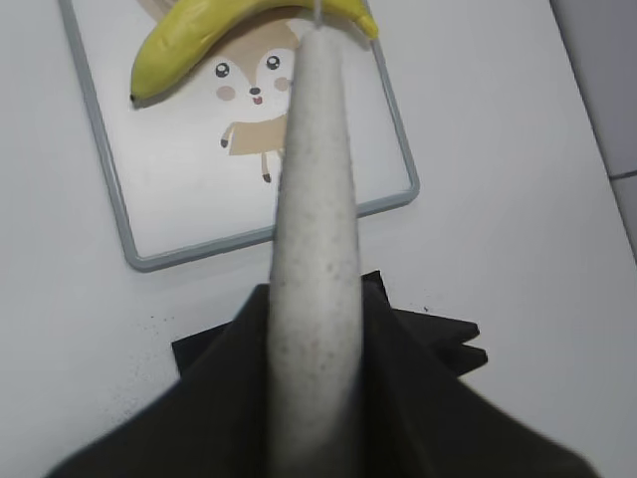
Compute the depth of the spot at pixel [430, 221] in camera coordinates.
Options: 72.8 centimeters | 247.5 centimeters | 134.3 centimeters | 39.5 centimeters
39.5 centimeters

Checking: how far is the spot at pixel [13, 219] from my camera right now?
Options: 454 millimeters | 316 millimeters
316 millimeters

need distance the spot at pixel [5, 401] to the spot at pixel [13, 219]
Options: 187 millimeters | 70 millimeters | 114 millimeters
114 millimeters

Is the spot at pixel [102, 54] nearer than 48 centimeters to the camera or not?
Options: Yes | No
Yes

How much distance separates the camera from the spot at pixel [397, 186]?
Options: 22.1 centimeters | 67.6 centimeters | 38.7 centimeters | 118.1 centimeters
38.7 centimeters

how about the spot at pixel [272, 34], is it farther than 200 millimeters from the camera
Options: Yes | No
Yes

